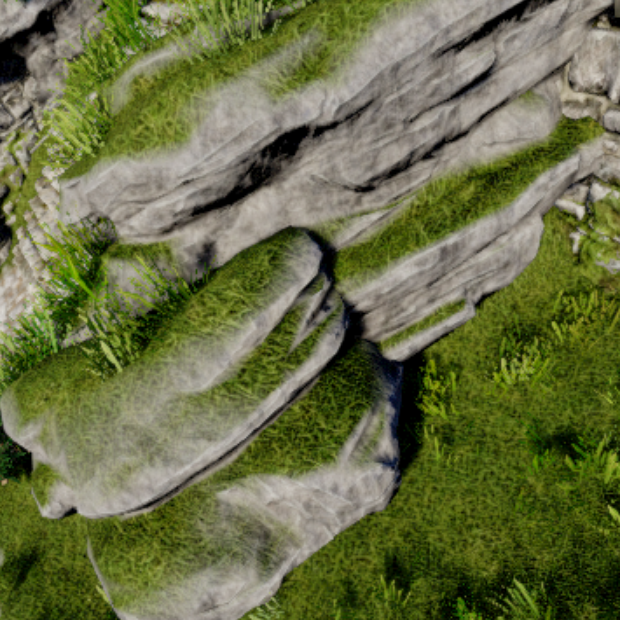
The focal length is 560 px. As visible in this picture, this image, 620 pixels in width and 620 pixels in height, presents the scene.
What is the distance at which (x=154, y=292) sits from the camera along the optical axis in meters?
5.20

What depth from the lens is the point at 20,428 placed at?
195 inches

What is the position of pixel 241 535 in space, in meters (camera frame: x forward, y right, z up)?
(4.60, -0.60, -1.97)

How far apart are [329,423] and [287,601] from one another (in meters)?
2.16

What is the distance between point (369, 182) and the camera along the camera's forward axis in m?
5.87

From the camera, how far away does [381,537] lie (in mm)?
5696

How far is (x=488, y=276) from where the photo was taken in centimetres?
606

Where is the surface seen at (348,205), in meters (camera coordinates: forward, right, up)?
(5.99, 0.34, 1.01)

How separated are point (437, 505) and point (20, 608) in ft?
16.5

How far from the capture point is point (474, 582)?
513 centimetres

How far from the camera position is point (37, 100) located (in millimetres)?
11985

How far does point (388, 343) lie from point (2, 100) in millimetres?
10267

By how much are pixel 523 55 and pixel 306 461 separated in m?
4.24

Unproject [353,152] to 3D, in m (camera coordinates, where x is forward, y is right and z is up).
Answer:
(5.59, 0.35, 1.41)

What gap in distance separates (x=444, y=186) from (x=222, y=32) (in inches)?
103

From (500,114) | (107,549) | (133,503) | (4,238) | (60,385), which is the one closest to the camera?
(133,503)

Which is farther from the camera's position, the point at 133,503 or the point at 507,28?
the point at 507,28

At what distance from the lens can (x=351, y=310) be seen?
574 centimetres

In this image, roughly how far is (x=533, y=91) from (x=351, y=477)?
13.8ft

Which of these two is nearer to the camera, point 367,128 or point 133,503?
point 133,503

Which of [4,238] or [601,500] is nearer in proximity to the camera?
[601,500]

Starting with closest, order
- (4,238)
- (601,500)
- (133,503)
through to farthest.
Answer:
(133,503), (601,500), (4,238)

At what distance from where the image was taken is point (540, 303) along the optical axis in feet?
23.5
